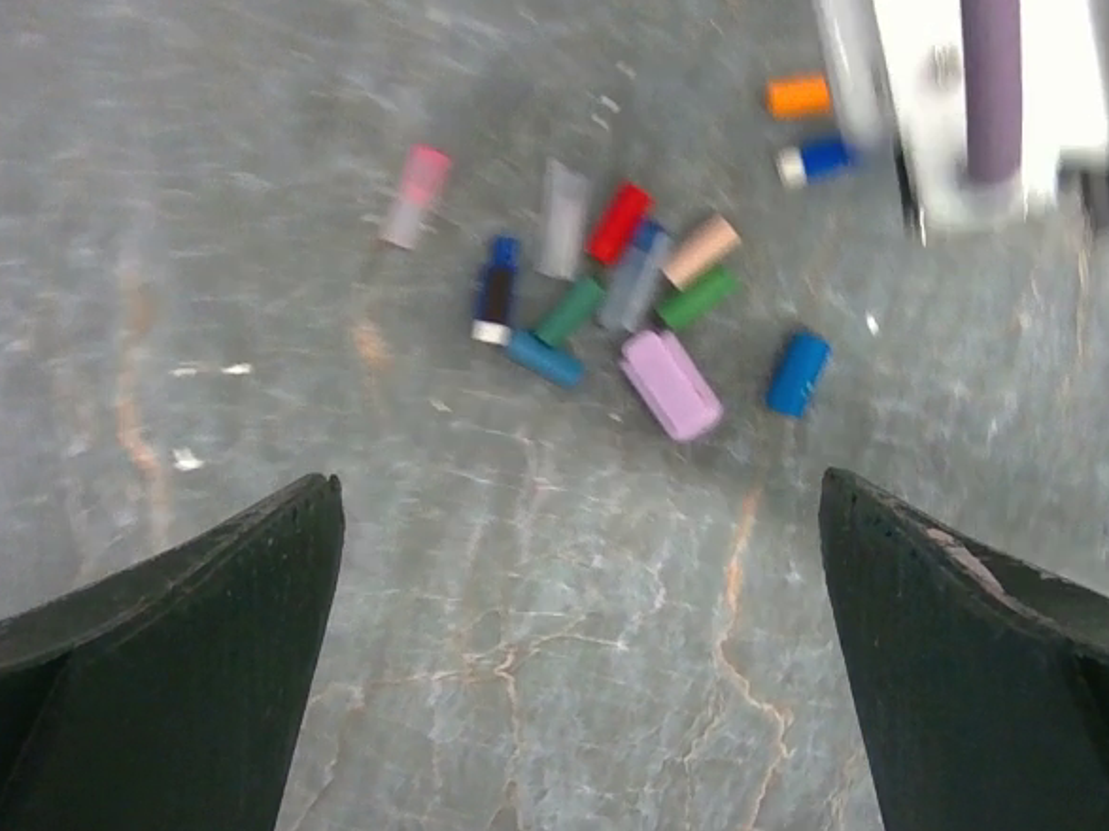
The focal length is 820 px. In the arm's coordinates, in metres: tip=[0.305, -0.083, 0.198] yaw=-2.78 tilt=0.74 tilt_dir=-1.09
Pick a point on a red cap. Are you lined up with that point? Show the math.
Red cap: at (618, 225)
Where the gripper would land if lowered straight down: (630, 371)
Offset right in the picture: about -0.005 m
Offset up in the picture: about 0.055 m
Picture right, in the arm's axes = (cos(yaw), sin(yaw)) = (cos(-2.78), sin(-2.78)) = (-0.935, -0.354)
Picture up, in the arm's axes = (-sin(yaw), cos(yaw)) = (0.354, -0.935)
Move = offset right * picture right + offset up * picture up = -0.005 * (-0.935, -0.354) + 0.055 * (0.354, -0.935) = (0.024, -0.050) m
Goal = tip + move = (0.305, -0.083) + (0.024, -0.050) = (0.329, -0.133) m
Distance to move = sqrt(0.024^2 + (-0.050)^2) = 0.055 m
Lined up (within 0.02 m)? 0.055 >= 0.02, so no
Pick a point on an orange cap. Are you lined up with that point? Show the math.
Orange cap: at (796, 93)
Where the gripper would land if lowered straight down: (630, 371)
Offset right in the picture: about 0.060 m
Offset up in the picture: about 0.103 m
Picture right, in the arm's axes = (cos(yaw), sin(yaw)) = (cos(-2.78), sin(-2.78)) = (-0.935, -0.354)
Picture up, in the arm's axes = (-sin(yaw), cos(yaw)) = (0.354, -0.935)
Move = offset right * picture right + offset up * picture up = 0.060 * (-0.935, -0.354) + 0.103 * (0.354, -0.935) = (-0.020, -0.118) m
Goal = tip + move = (0.305, -0.083) + (-0.020, -0.118) = (0.285, -0.201) m
Distance to move = sqrt((-0.020)^2 + (-0.118)^2) = 0.120 m
Lined up (within 0.02 m)? 0.120 >= 0.02, so no
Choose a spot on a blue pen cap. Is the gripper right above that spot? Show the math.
Blue pen cap: at (807, 356)
Where the gripper would land if lowered straight down: (630, 371)
Offset right in the picture: about 0.066 m
Offset up in the picture: about 0.006 m
Picture right, in the arm's axes = (cos(yaw), sin(yaw)) = (cos(-2.78), sin(-2.78)) = (-0.935, -0.354)
Picture up, in the arm's axes = (-sin(yaw), cos(yaw)) = (0.354, -0.935)
Move = offset right * picture right + offset up * picture up = 0.066 * (-0.935, -0.354) + 0.006 * (0.354, -0.935) = (-0.060, -0.029) m
Goal = tip + move = (0.305, -0.083) + (-0.060, -0.029) = (0.245, -0.112) m
Distance to move = sqrt((-0.060)^2 + (-0.029)^2) = 0.067 m
Lined up (within 0.02 m)? 0.067 >= 0.02, so no
